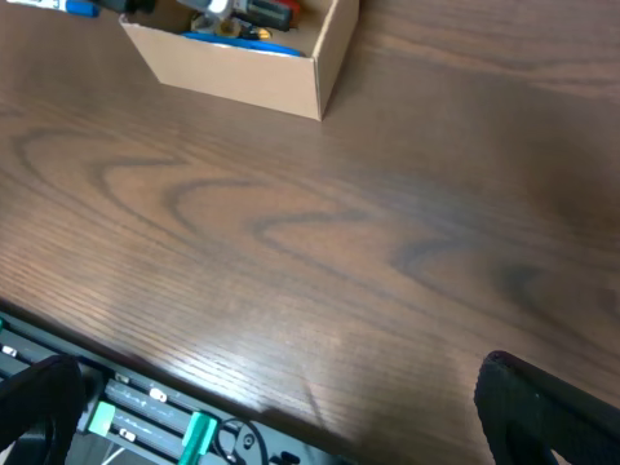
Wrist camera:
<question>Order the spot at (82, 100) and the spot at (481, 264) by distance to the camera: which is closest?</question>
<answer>That's the spot at (481, 264).</answer>
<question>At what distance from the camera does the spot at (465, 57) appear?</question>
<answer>It's 0.445 m away.</answer>
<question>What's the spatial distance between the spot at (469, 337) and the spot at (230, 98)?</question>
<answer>0.334 m or so.</answer>
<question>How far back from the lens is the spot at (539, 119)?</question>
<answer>It's about 0.420 m away.</answer>
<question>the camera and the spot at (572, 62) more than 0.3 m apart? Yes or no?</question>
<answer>Yes.</answer>
